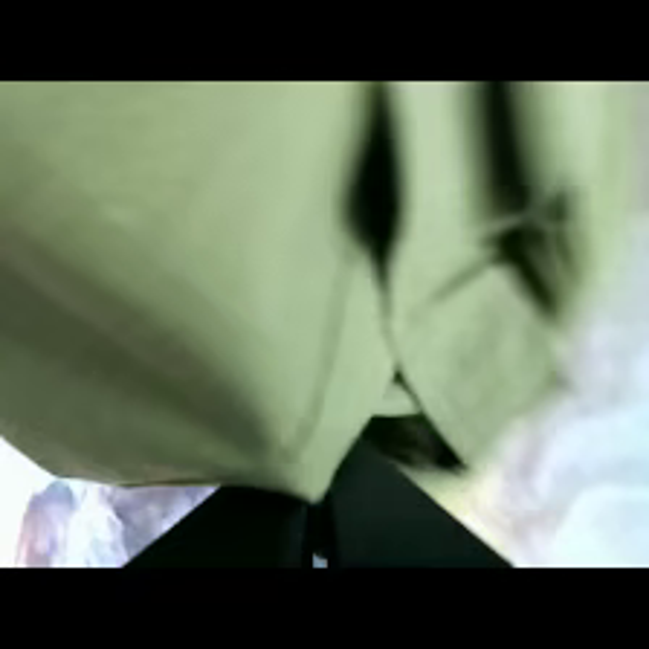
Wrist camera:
[request] What's the distance to pixel [24, 525] from the camera position? Measure in cm.
[reply] 21
